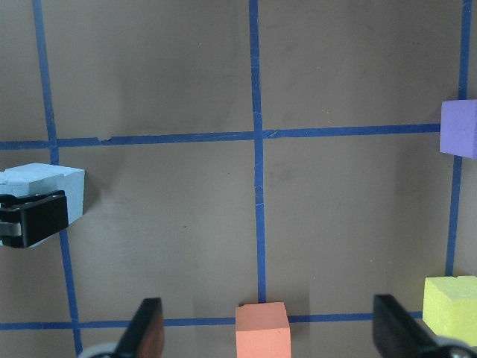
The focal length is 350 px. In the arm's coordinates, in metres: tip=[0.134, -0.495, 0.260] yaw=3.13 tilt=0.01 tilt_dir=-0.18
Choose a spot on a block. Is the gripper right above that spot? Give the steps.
Block: pixel (262, 326)
Going straight down, the gripper lands at: (252, 203)
Gap right in the image: about 0.008 m
Gap up in the image: about -0.132 m
Image right, in the arm's axes = (cos(yaw), sin(yaw)) = (cos(3.13), sin(3.13)) = (-1.000, 0.012)
Image up, in the arm's axes = (-sin(yaw), cos(yaw)) = (-0.012, -1.000)
Move = gap right * image right + gap up * image up = 0.008 * (-1.000, 0.012) + (-0.132) * (-0.012, -1.000) = (-0.006, 0.132) m
New position = tip + move = (0.134, -0.495) + (-0.006, 0.132) = (0.128, -0.363) m
Distance to move = sqrt((-0.006)^2 + 0.132^2) = 0.132 m
Lined up (within 0.02 m)? 0.132 >= 0.02, so no
